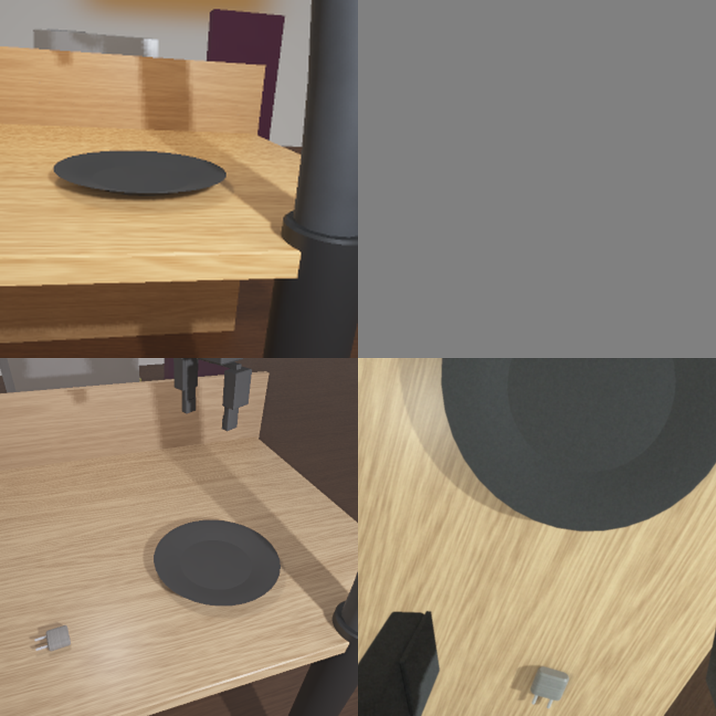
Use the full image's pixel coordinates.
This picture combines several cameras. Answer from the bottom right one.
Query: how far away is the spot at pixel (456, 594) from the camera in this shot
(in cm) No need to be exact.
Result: 48
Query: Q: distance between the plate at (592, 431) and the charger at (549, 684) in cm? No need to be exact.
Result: 29
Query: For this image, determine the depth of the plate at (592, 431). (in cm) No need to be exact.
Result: 39
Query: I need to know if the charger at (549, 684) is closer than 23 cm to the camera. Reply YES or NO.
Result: NO
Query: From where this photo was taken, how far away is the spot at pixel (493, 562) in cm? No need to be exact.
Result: 46
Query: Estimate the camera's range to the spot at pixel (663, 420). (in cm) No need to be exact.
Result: 38
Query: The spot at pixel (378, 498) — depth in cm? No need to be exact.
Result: 44
